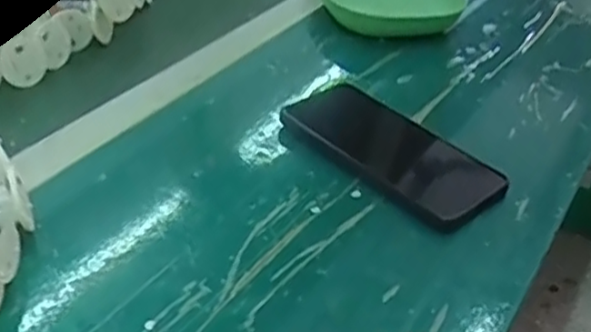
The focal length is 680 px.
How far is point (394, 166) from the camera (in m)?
0.489
